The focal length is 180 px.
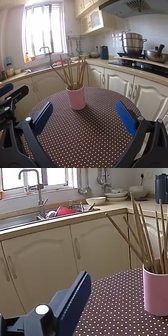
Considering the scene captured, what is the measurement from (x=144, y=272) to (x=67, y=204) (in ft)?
4.298

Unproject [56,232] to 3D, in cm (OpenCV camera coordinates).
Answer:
(-16.8, -10.6, 105.2)

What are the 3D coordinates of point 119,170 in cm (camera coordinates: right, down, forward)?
(34.0, -85.2, 170.9)

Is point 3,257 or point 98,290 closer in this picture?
point 98,290

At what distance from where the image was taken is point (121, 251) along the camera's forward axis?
1.304 metres

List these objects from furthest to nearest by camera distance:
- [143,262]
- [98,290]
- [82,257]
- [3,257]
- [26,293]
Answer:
[82,257]
[26,293]
[3,257]
[98,290]
[143,262]

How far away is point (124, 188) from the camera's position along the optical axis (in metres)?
1.791

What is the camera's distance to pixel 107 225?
3.896ft

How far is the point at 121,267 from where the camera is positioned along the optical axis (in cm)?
134.7

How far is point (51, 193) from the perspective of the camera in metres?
1.515

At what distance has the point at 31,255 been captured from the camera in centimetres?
102.0

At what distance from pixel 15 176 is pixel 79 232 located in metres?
0.872

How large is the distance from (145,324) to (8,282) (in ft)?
2.865

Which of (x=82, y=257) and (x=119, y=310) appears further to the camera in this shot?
(x=82, y=257)

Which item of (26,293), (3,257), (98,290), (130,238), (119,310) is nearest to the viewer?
(119,310)

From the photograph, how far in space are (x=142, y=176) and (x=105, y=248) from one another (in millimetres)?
1018

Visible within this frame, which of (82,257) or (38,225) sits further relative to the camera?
(82,257)

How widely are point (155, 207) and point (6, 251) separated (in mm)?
972

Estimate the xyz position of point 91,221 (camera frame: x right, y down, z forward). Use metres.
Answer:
(0.045, -0.191, 1.129)

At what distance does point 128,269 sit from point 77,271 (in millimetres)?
435

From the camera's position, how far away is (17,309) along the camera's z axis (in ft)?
3.490

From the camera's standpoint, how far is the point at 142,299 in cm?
43.1

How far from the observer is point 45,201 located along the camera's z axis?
1.370 meters
